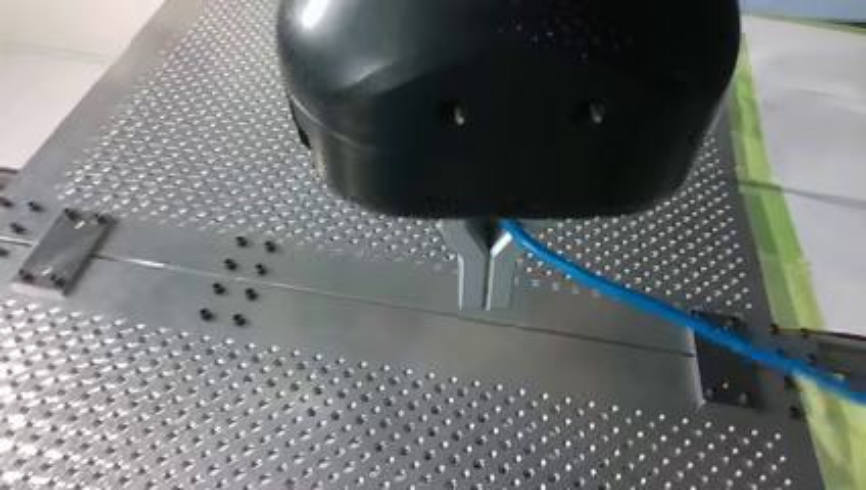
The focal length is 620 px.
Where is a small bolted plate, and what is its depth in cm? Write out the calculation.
Location: (50, 270)
Edge pixels: (34, 293), (90, 212)
Apparent size = sqrt((90 - 34)^2 + (293 - 212)^2) = 98 px
Real size ≈ 9.8 cm
Distance from the camera = focal length * real size / apparent size = 620 * 9.8 / 98 = 62.0 cm
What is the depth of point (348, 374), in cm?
53.8
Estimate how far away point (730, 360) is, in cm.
57.2
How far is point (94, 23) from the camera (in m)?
1.427
